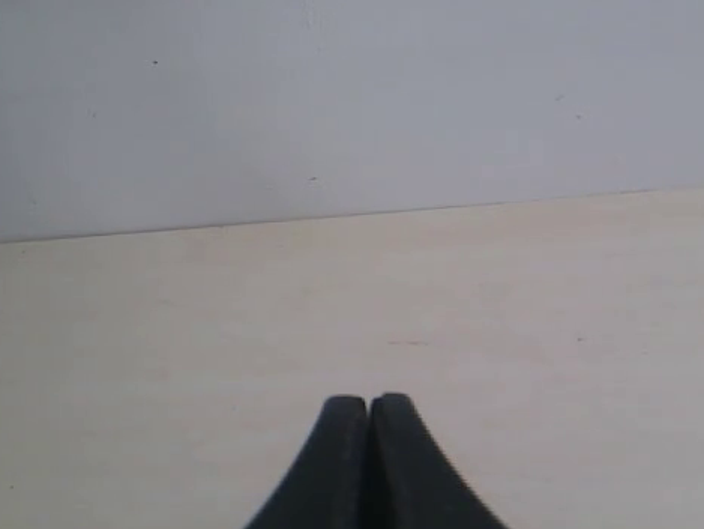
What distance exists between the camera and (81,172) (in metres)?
0.632

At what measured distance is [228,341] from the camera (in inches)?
22.37

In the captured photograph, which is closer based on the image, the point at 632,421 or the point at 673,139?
the point at 632,421

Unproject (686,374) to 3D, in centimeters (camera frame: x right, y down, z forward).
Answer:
(21.7, 7.1, 48.3)

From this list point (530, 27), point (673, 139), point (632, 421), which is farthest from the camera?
point (673, 139)

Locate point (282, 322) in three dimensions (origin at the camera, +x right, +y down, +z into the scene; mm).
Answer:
(-53, 45, 573)

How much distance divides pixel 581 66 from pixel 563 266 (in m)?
0.148

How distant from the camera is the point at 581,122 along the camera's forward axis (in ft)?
1.833

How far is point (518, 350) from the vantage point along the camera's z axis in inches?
20.37

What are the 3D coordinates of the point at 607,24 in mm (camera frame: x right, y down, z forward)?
(173, -162, 498)

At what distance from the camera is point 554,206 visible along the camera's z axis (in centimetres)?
61.2

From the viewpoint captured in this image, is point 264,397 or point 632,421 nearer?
point 632,421

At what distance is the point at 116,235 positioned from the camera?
67.8 centimetres

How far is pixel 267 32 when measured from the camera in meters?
0.520

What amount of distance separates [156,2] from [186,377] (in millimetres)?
268

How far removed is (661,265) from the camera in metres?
0.551

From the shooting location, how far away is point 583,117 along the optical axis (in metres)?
0.555

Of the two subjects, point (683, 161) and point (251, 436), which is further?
point (683, 161)

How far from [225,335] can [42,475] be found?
6.09 inches

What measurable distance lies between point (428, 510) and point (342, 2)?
0.464 m

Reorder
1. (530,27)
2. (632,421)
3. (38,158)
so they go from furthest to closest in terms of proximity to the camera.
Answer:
(38,158) > (530,27) > (632,421)

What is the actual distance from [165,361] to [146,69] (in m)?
0.219

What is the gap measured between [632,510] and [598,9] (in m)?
0.316
